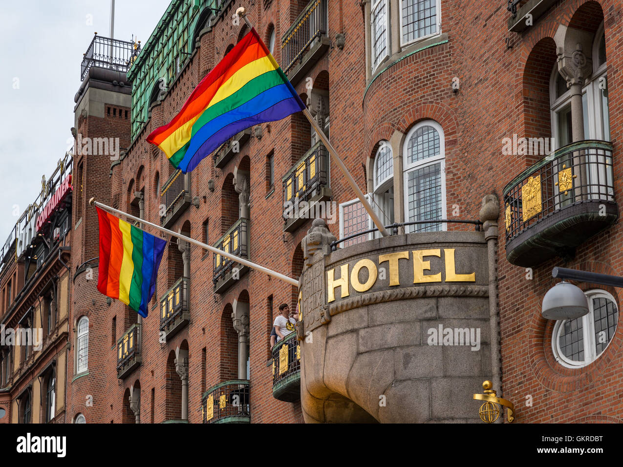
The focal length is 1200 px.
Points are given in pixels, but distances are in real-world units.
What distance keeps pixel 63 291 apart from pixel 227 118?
3970cm

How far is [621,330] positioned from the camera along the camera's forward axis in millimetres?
19820

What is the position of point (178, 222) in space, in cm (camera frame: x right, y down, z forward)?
(-509, -40, 4581)

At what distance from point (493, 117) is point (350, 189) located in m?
6.86

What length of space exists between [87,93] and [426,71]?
39.0 meters

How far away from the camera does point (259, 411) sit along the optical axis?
34904mm

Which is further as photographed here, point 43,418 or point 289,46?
point 43,418

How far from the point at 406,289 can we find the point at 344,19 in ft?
37.3

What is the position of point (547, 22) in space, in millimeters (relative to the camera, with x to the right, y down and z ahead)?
(4526, -4053, 23022)

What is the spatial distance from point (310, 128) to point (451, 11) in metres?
9.61

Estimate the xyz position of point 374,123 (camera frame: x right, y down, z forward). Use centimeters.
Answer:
(143, -249, 2725)

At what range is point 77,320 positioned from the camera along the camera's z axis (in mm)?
57640

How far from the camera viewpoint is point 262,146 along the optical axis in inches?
1489

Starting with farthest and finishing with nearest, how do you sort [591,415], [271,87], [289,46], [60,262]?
[60,262] > [289,46] > [271,87] > [591,415]

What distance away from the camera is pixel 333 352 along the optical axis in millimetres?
24704

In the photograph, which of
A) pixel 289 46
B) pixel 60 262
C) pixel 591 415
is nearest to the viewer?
pixel 591 415

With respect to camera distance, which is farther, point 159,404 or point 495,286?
point 159,404

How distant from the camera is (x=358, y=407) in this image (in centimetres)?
2688

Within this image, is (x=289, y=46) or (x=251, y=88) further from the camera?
(x=289, y=46)

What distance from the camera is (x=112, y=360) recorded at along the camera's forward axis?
52.8 meters

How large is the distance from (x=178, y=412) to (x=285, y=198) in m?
12.2

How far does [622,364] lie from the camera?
64.2 feet

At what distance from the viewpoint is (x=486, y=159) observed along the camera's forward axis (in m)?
24.4
